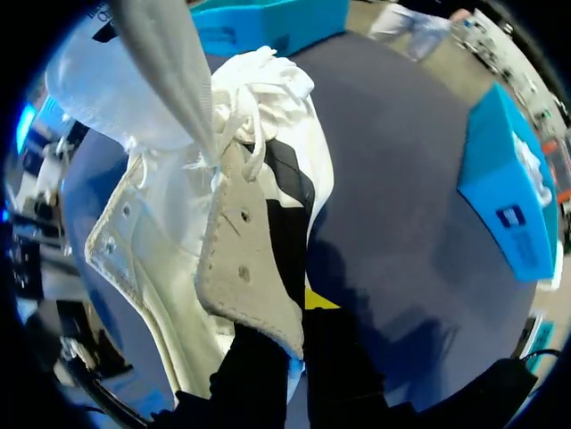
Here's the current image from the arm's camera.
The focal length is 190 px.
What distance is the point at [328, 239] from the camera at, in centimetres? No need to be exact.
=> about 22 centimetres
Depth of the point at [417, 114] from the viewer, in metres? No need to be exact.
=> about 0.26 metres
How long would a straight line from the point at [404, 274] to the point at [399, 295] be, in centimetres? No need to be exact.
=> about 3 centimetres
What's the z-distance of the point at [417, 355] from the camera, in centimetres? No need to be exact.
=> about 19 centimetres
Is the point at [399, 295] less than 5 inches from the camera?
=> no
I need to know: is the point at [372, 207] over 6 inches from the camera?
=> yes
